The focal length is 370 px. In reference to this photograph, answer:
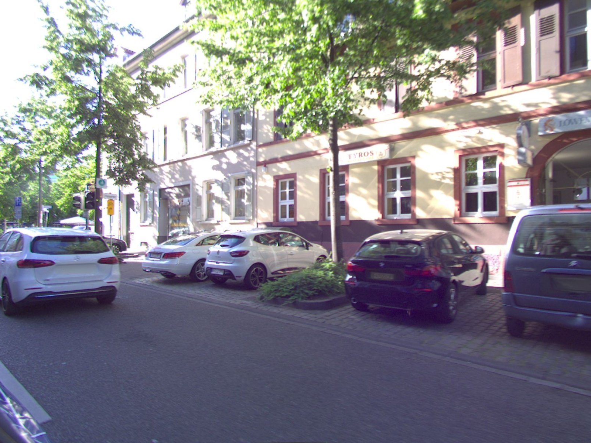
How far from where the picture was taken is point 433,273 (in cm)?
549

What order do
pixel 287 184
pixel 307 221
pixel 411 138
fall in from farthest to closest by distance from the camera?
1. pixel 287 184
2. pixel 307 221
3. pixel 411 138

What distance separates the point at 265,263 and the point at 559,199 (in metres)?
6.41

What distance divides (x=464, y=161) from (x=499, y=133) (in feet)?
4.12

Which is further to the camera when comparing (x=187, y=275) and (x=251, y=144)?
(x=251, y=144)

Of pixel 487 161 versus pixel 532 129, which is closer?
pixel 532 129

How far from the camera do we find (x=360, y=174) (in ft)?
45.3

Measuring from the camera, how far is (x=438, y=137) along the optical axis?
11.9 metres

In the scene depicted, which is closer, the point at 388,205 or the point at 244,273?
the point at 244,273

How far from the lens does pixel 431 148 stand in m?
12.1

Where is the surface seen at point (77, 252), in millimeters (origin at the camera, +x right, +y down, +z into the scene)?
(-3570, 496, 6080)

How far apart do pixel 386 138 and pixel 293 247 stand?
5.66 meters

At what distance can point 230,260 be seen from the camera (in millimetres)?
9033

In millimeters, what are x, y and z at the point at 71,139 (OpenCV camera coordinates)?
(-11726, -4146, 19397)

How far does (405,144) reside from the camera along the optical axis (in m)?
12.7

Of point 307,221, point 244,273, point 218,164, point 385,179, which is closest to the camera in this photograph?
point 244,273

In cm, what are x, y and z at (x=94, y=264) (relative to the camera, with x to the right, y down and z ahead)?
(-335, 69, 620)

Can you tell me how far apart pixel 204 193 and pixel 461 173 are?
14.1 m

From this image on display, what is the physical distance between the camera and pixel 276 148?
1702 centimetres

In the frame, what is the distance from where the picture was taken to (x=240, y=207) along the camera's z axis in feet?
63.4

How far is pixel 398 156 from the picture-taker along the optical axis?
1290cm

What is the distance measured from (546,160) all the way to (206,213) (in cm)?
1630

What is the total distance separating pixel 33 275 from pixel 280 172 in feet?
39.2
